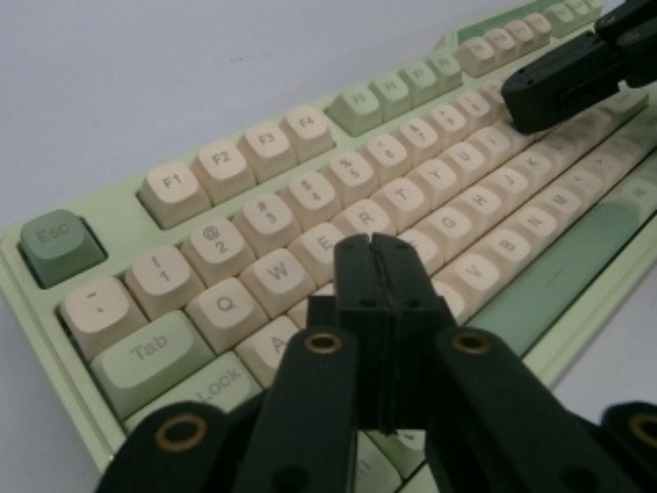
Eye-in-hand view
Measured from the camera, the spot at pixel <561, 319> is 148 millimetres away.
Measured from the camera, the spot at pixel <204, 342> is 126 millimetres away.
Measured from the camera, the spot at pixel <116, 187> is 151 millimetres away.
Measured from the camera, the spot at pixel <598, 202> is 187 millimetres away.
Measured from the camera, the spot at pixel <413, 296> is 76 millimetres away.
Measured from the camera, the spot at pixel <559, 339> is 144 millimetres away.
